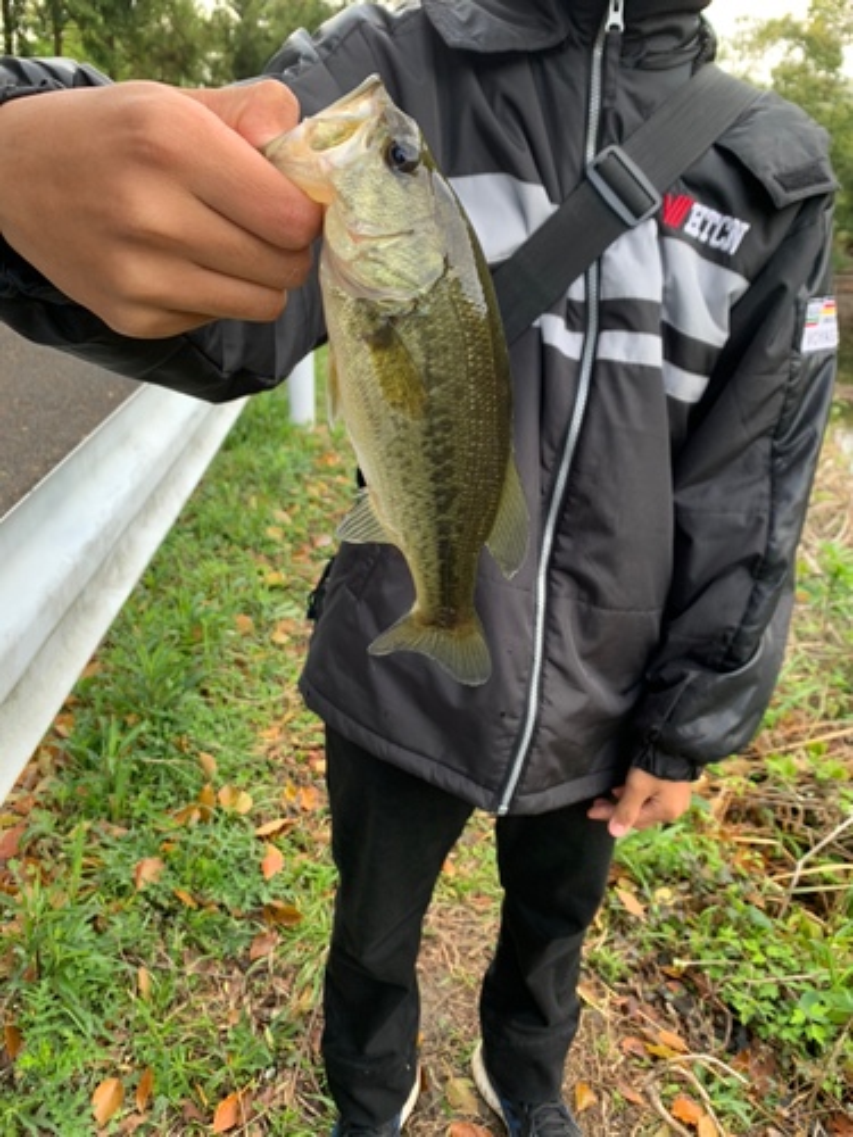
> longest dimension the strap buckle
I need it in centimetres. Format: JSON
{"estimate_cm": 6.9}
> Find the distance between the jacket sleeve at column 742, row 517 and the camera. I need it in centimetres. Format: JSON
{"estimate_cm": 94.6}
> Range to the black shoulder strap? I need it in centimetres. Format: JSON
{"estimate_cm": 86.4}
